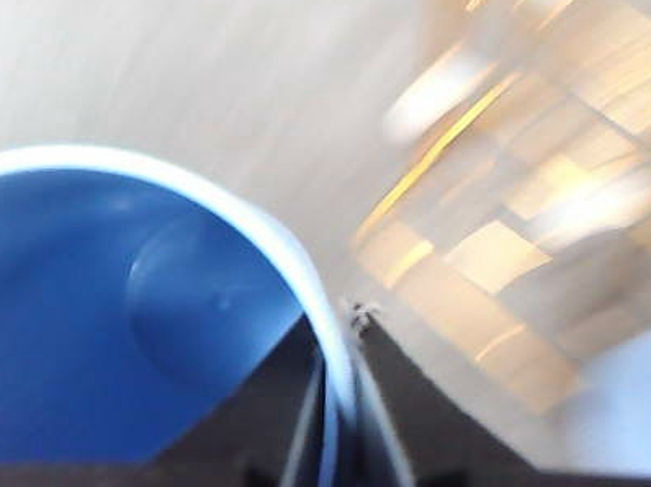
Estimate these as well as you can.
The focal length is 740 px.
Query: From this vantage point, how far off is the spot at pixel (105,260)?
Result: 18.2 centimetres
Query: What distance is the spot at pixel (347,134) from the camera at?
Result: 46.4 centimetres
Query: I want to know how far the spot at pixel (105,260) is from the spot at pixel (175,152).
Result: 29.4 centimetres
